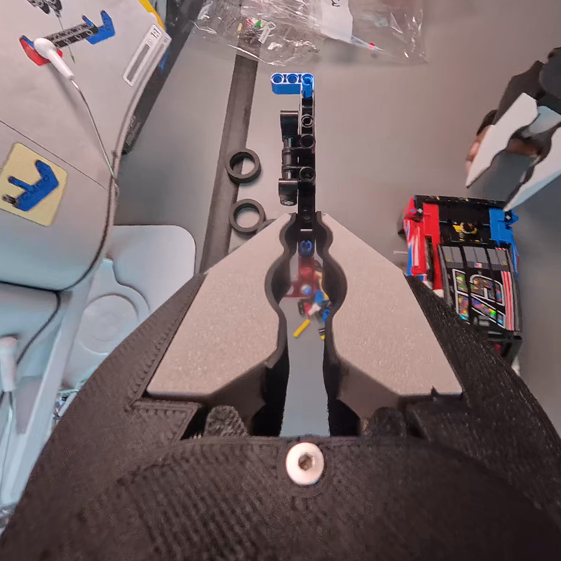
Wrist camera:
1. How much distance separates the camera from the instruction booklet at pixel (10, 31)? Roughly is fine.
178 mm
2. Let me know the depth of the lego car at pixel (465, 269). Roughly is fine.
295 mm
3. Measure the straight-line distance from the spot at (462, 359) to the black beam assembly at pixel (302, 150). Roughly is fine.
106 mm
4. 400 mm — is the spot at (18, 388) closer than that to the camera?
yep
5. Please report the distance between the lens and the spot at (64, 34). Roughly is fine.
206 mm
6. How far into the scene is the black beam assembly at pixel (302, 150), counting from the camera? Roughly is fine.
137 mm
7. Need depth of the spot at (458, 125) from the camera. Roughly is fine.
387 mm
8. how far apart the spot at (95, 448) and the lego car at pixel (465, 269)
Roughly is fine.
318 mm
